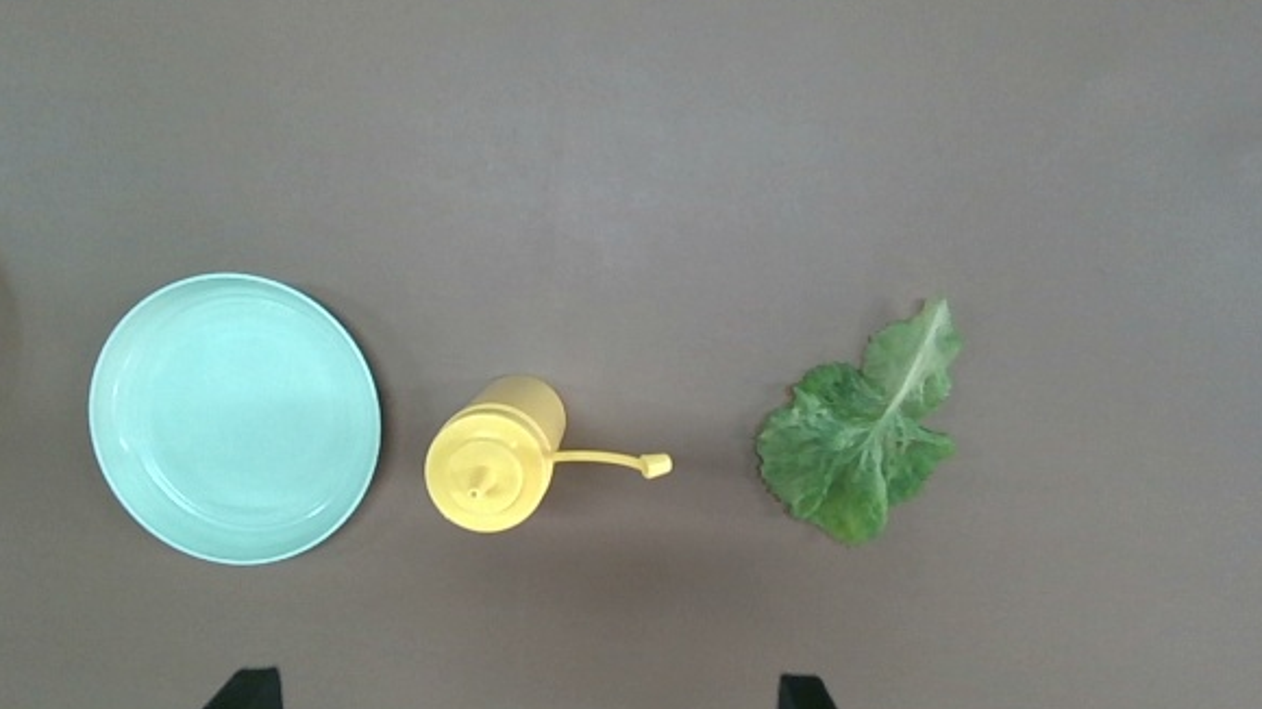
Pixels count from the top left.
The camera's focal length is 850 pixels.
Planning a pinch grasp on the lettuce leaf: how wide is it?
The lettuce leaf: about 4.1in.
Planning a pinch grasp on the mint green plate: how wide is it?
The mint green plate: about 7.7in.
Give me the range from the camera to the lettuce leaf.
Estimated at 22.2in.
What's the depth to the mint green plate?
The camera is 22.8in from the mint green plate.
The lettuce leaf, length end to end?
It measures roughly 6.5in.
